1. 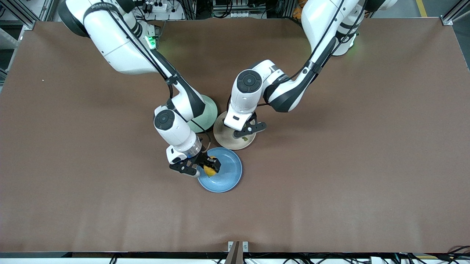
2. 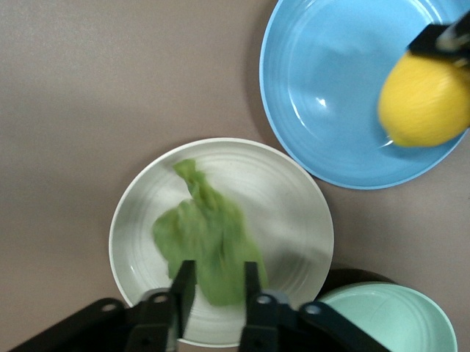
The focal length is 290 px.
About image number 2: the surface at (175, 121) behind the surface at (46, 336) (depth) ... 157 millimeters
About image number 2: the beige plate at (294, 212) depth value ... 262 millimeters
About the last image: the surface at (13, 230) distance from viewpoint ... 256 millimeters
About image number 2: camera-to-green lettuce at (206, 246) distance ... 236 millimeters
